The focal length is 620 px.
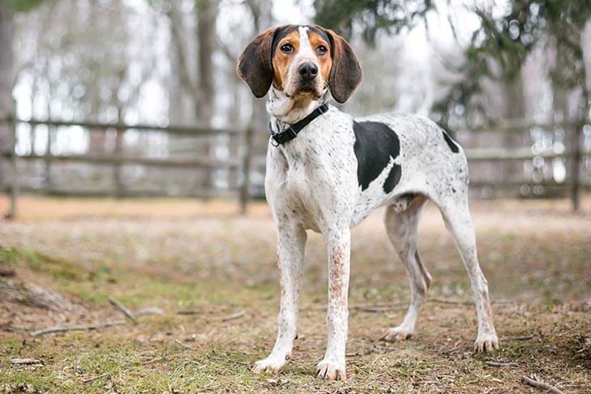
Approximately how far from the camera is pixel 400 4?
6.01 m

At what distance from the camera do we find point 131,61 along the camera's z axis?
4206 centimetres

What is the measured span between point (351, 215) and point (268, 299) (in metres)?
2.29

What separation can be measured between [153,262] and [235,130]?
6.91m

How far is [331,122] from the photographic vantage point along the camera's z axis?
3.62 meters

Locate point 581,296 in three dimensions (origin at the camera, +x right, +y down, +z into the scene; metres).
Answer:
(2.61, 0.90, 5.65)

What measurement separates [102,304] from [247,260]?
9.25 ft

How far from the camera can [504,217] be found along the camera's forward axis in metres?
12.5

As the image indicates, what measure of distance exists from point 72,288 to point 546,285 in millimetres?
4506

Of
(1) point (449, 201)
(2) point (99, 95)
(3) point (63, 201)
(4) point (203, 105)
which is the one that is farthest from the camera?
(2) point (99, 95)

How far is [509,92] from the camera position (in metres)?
22.6

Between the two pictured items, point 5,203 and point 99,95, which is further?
point 99,95

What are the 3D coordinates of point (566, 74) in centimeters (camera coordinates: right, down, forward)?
(355, -161, 814)

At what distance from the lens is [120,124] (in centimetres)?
1259

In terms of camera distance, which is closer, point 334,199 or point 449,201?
point 334,199

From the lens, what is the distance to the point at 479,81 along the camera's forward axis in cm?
818

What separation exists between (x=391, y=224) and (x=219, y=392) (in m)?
2.01

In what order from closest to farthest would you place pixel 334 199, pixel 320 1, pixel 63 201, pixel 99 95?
pixel 334 199, pixel 320 1, pixel 63 201, pixel 99 95

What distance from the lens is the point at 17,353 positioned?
12.4 ft

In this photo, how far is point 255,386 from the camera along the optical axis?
127 inches

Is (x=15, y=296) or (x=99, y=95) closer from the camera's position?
(x=15, y=296)

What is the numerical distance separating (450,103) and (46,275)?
5.22m

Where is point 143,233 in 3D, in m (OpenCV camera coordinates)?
(-2.37, 0.57, 9.65)
